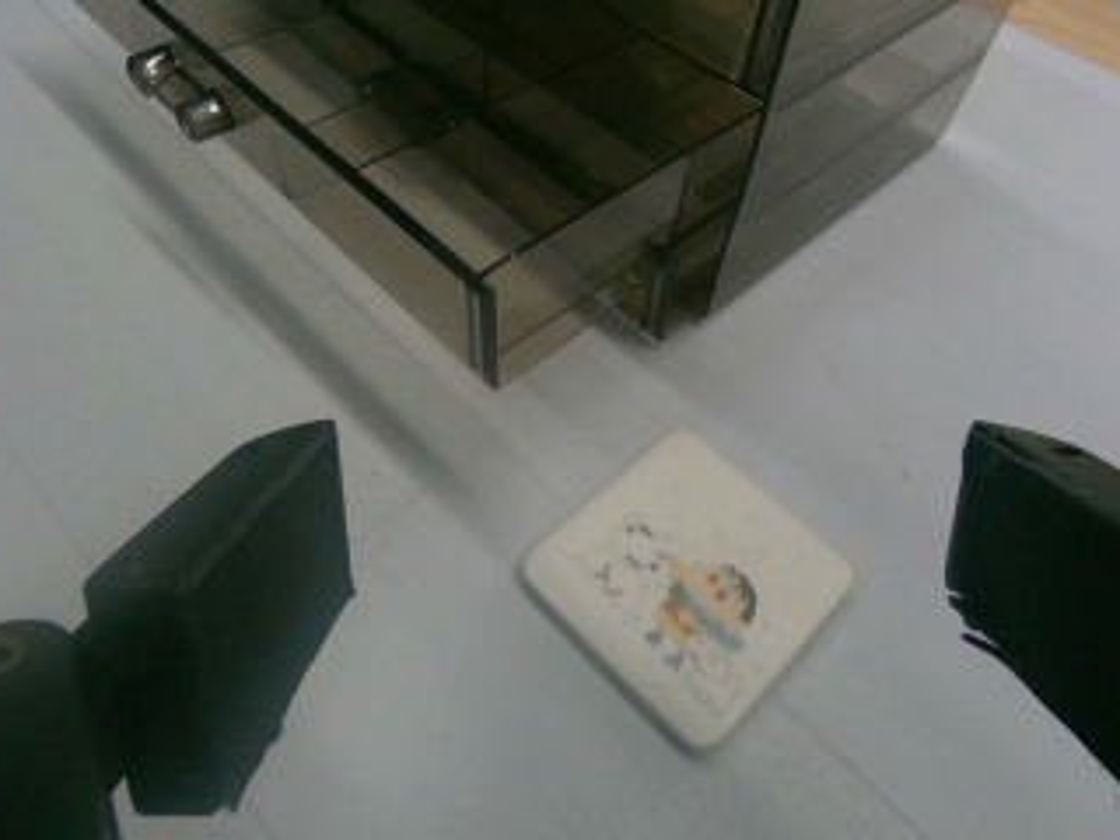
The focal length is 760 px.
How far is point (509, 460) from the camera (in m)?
0.198
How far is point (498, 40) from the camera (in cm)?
20.6
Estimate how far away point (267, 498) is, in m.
0.075
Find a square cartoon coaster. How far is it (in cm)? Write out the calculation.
Pixel: (680, 572)
Opposite edges: (602, 492), (778, 668)
Size in pixels = √((778 − 602)² + (668 − 492)²) = 249 px
Real size ≈ 5.7 cm
Distance from the camera = focal length × real size ÷ size in pixels = 760 × 5.7 ÷ 249 = 17.4 cm
